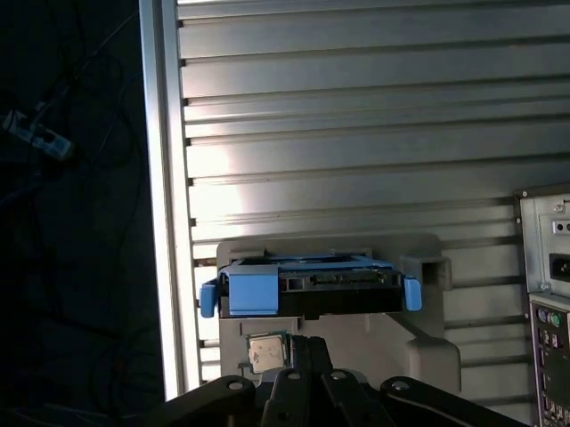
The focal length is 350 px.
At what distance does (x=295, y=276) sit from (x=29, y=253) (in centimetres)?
126.8

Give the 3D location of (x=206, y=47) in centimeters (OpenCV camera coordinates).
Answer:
(-7.9, -17.0, 34.8)

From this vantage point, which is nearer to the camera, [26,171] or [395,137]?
[395,137]

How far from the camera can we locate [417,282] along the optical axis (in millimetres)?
182

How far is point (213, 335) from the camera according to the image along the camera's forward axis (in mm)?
345

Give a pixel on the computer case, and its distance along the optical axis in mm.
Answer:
(548, 311), 314 mm

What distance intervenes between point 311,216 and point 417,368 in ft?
0.58

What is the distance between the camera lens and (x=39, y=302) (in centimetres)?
114.0

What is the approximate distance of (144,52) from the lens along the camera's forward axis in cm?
34.7

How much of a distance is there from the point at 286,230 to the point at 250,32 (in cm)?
20.1

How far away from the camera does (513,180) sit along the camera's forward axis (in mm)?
350

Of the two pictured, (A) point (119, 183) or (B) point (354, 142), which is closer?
(B) point (354, 142)

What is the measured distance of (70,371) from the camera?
1.15 metres

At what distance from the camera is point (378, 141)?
0.35 metres

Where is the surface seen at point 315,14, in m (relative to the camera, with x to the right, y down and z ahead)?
(0.031, -0.205, 0.351)

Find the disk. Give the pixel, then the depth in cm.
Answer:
[338,283], 19.3 cm

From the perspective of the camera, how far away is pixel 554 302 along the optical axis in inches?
12.05

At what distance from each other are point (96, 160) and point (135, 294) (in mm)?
460

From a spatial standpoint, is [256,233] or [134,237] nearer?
[256,233]
